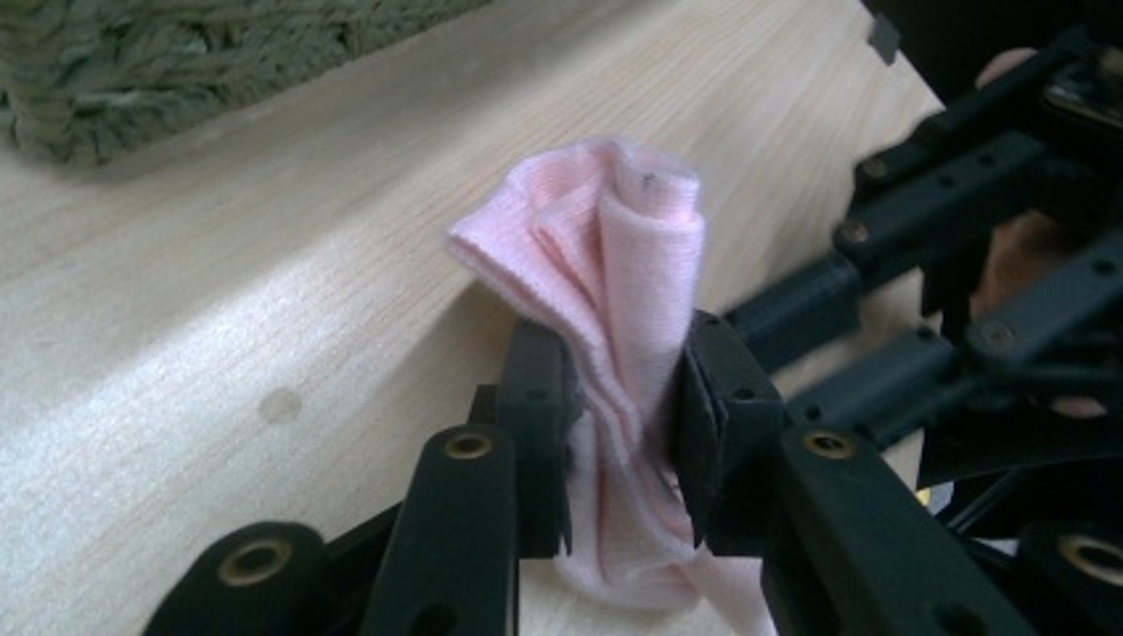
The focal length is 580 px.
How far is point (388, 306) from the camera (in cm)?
11.1
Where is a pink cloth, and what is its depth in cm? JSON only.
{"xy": [584, 239], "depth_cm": 8.7}
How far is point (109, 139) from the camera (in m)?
0.090
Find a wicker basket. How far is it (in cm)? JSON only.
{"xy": [123, 70], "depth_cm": 8.2}
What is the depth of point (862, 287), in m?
0.138
